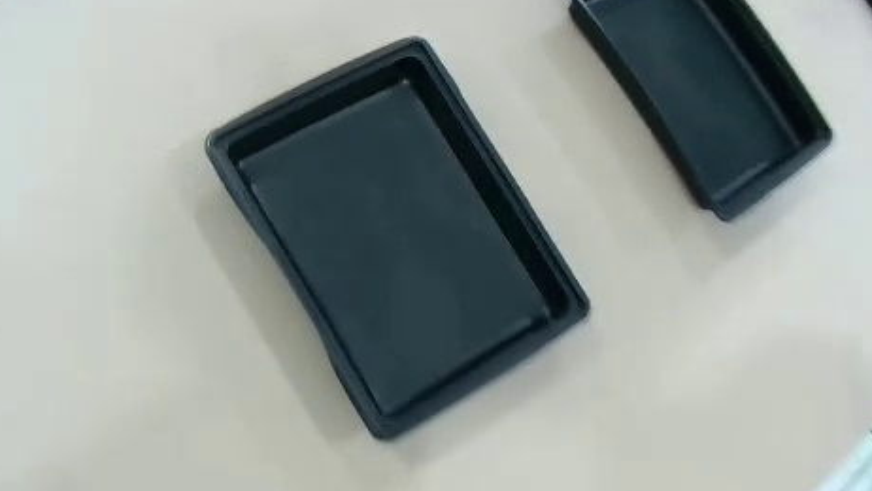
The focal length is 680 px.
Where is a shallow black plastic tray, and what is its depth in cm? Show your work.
Pixel: (429, 276)
Edges: (311, 81), (486, 379)
Size in pixels = sqrt((486 - 311)^2 + (379 - 81)^2) = 346 px
Real size ≈ 18.7 cm
Distance = focal length * real size / size in pixels = 680 * 18.7 / 346 = 36.8 cm
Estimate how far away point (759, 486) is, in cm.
40.7
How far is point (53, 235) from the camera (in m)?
0.35
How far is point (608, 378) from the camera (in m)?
0.40
